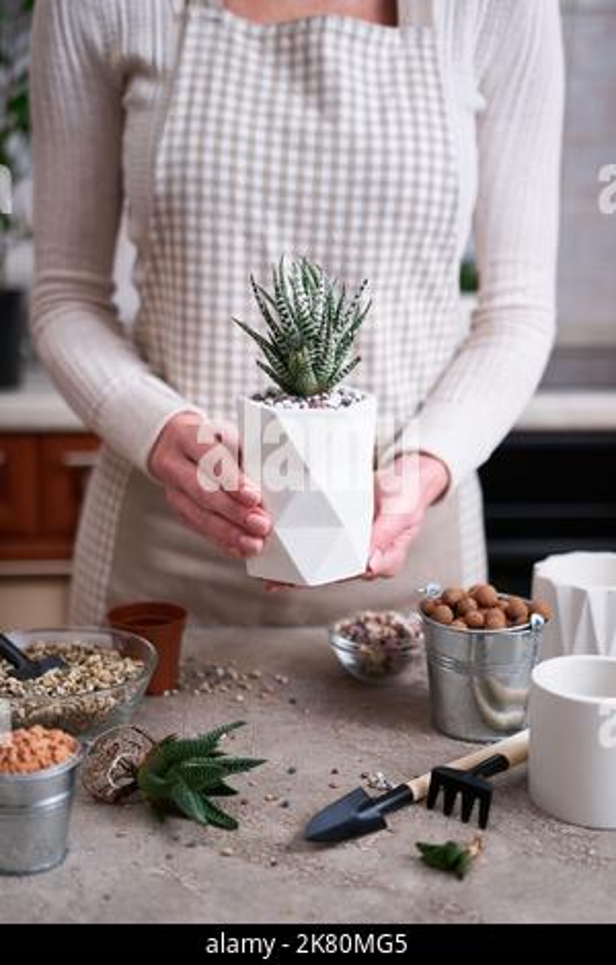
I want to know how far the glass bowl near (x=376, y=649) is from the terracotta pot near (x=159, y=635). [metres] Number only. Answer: 0.16
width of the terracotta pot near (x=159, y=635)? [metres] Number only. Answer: 0.05
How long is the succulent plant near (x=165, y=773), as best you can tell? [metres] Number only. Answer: 0.12
